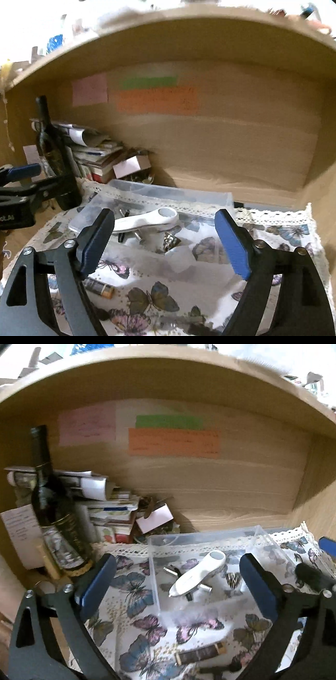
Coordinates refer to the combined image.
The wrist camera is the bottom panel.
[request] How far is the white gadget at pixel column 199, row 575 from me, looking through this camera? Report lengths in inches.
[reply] 10 inches
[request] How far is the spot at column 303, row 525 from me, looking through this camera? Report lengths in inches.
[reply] 14 inches
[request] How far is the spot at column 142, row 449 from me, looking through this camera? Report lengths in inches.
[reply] 13 inches
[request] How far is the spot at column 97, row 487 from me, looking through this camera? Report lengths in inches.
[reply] 9 inches
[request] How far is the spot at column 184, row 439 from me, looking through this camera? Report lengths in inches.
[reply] 13 inches
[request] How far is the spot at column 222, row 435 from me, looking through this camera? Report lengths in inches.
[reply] 12 inches
